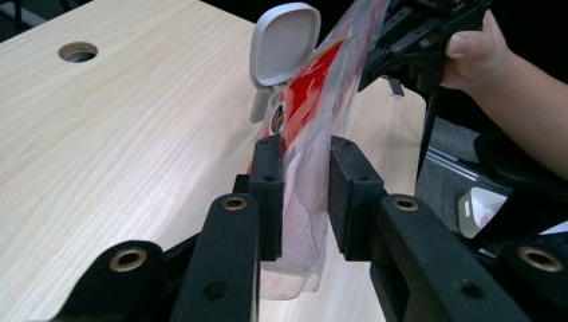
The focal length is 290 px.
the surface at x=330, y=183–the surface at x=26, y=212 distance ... 32.2 cm
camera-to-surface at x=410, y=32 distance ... 24.8 cm
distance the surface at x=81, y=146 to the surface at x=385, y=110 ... 43.2 cm
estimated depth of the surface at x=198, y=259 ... 5.7 cm
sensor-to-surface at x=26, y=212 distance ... 27.9 cm
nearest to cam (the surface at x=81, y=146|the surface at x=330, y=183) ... The surface at x=330, y=183
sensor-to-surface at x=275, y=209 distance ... 8.3 cm
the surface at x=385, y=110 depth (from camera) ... 48.1 cm
